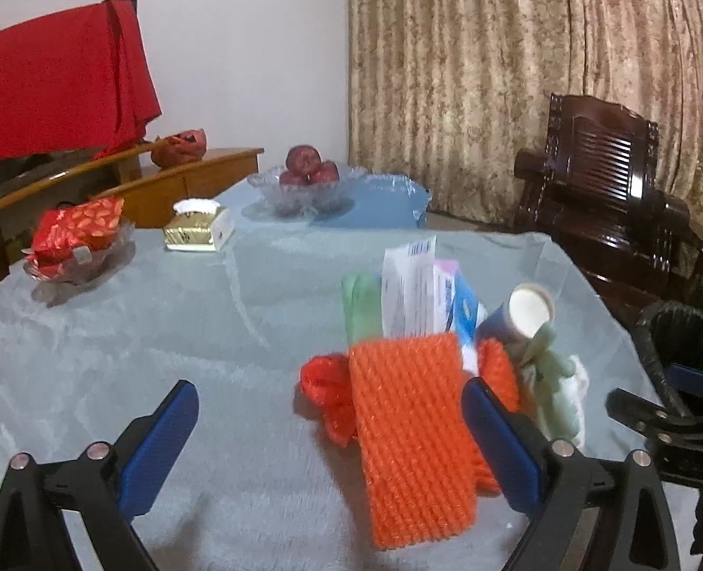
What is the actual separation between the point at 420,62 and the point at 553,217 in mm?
1495

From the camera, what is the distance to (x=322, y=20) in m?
1.831

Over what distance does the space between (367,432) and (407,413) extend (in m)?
0.025

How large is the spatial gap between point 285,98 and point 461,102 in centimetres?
119.0

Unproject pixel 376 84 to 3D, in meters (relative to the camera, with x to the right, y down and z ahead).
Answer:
(0.217, -1.547, 2.154)

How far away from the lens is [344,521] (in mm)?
178

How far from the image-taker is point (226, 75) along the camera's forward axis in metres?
1.486

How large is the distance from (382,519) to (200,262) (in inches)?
19.15

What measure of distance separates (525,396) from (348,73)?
271.7cm

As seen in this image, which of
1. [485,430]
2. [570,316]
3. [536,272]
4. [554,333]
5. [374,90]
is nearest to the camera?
[485,430]

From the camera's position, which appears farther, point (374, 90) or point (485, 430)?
point (374, 90)

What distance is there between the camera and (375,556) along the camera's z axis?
0.500 ft

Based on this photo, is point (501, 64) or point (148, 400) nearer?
point (148, 400)

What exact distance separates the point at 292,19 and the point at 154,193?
1616mm

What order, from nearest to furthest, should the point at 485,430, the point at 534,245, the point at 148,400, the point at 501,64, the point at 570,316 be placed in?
the point at 485,430
the point at 148,400
the point at 570,316
the point at 534,245
the point at 501,64

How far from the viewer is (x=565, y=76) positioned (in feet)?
4.332

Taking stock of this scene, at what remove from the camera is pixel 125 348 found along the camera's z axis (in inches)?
12.51

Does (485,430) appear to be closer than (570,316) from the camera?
Yes

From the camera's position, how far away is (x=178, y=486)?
0.187 m

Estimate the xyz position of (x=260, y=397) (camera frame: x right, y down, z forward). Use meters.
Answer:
(-0.082, 0.102, 0.275)

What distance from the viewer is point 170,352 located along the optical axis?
0.318 m

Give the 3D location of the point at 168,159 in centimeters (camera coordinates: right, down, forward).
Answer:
(-77.7, -54.5, 115.9)

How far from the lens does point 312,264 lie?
0.496 metres
